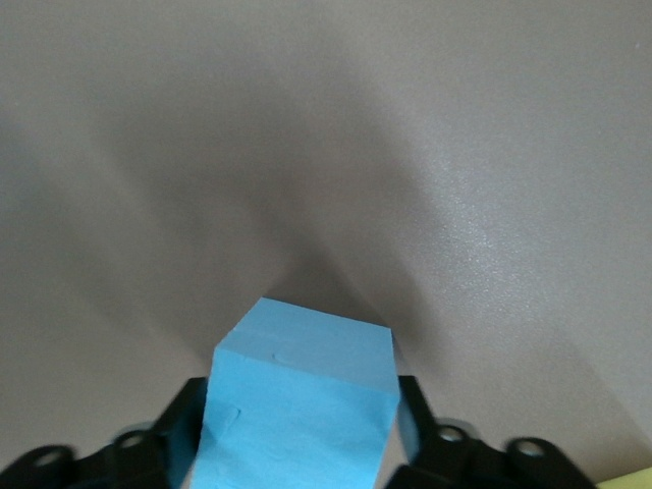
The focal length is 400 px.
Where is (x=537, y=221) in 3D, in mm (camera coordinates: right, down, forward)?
(82, -10, 154)

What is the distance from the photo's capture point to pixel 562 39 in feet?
0.466

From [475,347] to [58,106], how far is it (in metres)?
0.205

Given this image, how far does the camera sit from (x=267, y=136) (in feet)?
0.524

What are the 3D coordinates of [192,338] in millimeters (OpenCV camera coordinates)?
(-62, 42, 179)

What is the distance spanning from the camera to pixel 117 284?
0.178 meters

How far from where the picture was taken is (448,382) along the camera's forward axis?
169 millimetres

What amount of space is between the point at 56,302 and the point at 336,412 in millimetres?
150

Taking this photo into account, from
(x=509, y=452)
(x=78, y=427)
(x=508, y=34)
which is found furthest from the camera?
(x=78, y=427)

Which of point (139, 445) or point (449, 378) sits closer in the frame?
point (139, 445)

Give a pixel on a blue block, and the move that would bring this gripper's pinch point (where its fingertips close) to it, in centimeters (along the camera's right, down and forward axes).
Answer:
[306,358], offset (0.4, -2.5, -4.3)

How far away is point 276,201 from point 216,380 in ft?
0.252

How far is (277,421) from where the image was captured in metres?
0.113

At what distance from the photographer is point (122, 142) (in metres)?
0.167

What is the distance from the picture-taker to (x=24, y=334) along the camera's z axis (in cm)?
18.8

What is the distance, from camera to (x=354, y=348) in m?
0.136

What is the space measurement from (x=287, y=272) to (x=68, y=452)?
0.094m

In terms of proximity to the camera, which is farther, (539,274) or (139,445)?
(539,274)
